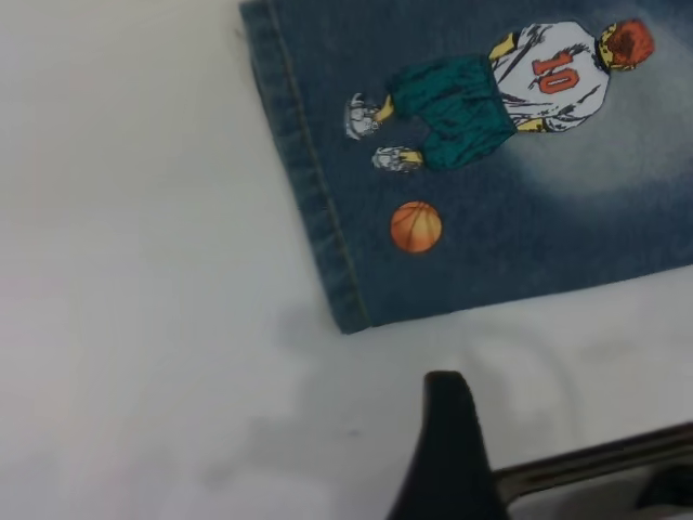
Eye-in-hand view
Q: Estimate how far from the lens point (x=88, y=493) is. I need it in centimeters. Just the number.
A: 38.6
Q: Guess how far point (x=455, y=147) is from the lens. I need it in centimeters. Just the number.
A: 37.1
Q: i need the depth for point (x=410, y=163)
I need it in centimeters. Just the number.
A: 37.6
